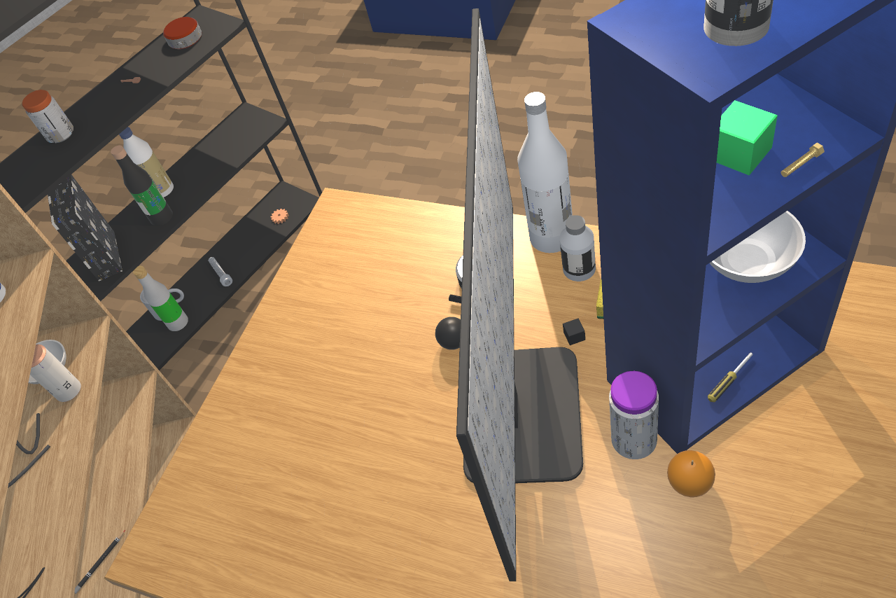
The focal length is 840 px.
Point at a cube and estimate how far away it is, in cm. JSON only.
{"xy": [745, 136], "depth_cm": 85.2}
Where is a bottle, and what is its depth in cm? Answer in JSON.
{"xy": [544, 178], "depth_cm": 127.7}
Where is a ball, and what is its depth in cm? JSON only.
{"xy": [449, 332], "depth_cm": 129.6}
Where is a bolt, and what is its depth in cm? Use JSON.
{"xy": [803, 159], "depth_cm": 87.2}
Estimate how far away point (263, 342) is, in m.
1.41
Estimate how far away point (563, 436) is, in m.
1.20
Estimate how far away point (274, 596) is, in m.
1.14
